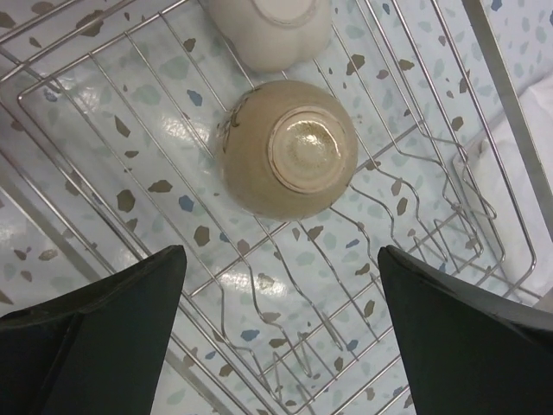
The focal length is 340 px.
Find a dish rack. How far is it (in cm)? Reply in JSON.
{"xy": [282, 330], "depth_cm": 34.9}
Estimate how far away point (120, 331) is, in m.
0.092
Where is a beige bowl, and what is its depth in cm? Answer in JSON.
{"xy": [287, 142], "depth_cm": 22.8}
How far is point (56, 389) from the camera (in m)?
0.068
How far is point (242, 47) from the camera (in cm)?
26.0
